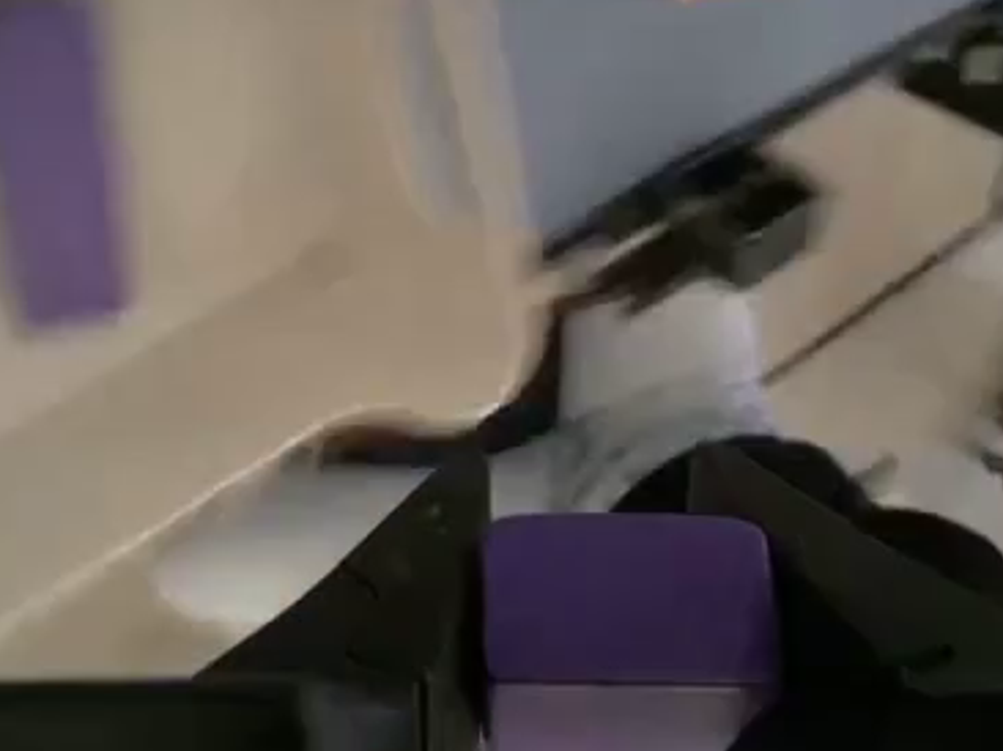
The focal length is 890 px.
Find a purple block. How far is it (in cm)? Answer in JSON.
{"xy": [623, 615], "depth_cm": 7.4}
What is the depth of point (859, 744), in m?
0.063
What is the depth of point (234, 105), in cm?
22.2
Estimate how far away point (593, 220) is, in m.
0.332
